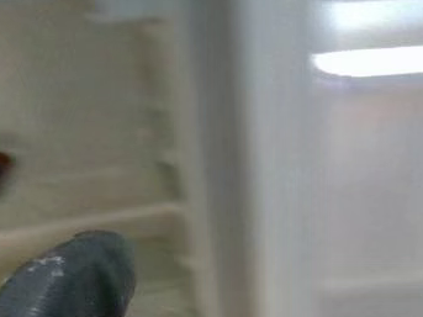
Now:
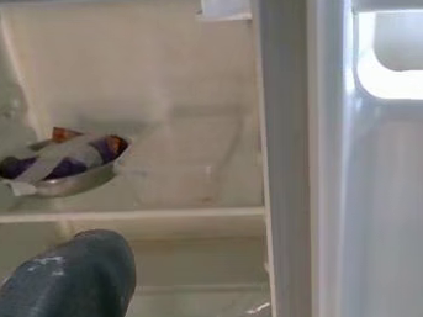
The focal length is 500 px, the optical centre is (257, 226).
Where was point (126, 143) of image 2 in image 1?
[7, 157]
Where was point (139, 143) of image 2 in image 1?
[25, 156]
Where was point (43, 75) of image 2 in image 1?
out of view
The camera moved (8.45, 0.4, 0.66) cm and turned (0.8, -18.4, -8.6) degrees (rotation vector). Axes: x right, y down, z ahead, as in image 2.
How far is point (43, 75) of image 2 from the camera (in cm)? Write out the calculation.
Match in image 1: out of view, so can't triangulate
Depth ≈ 69.9 cm
